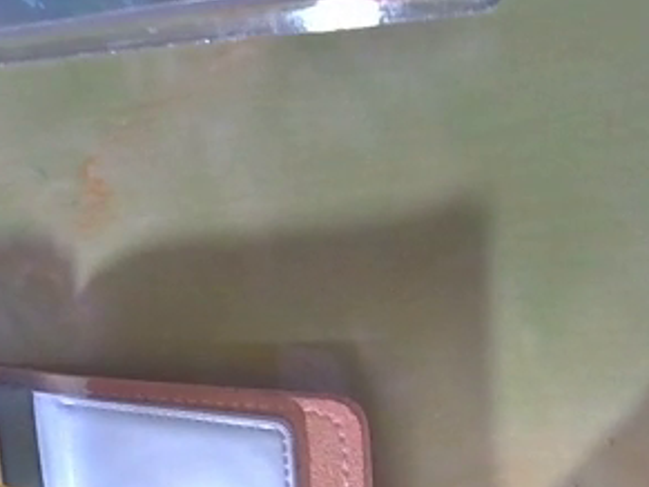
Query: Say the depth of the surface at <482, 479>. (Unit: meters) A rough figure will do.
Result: It's 0.14 meters away.
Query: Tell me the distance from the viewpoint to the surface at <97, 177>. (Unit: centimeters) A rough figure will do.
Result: Estimated at 17 centimeters.
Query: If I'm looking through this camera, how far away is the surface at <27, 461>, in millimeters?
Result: I'd estimate 167 millimeters.
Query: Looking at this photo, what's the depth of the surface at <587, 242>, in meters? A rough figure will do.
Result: The depth is 0.13 meters.
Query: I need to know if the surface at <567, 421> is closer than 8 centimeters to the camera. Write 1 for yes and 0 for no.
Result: 0
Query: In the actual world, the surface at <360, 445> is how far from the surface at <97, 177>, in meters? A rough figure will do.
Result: Best guess: 0.07 meters.
